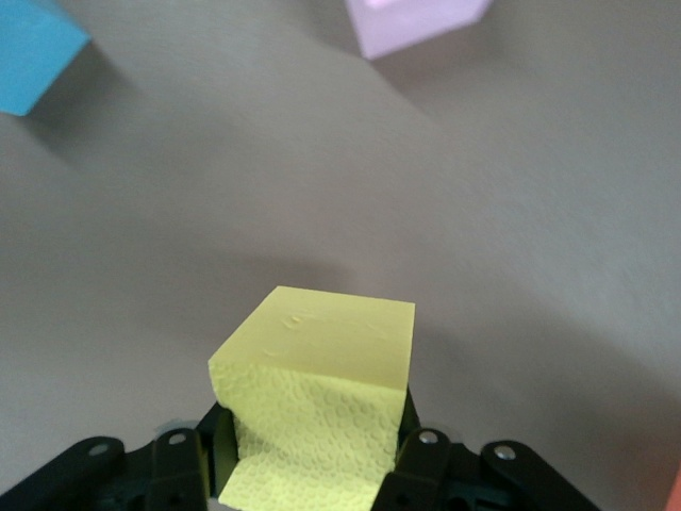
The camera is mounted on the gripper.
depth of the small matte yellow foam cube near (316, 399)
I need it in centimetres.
Roughly 12.0 cm.
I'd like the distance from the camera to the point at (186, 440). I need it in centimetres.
Roughly 11.3 cm.
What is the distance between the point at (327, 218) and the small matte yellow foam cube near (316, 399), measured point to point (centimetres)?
Around 12.7 cm, point to point.
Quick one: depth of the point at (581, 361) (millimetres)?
Approximately 237 mm.
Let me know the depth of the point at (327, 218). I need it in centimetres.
The camera is 23.0 cm from the point at (327, 218).
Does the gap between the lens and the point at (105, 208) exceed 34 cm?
No.
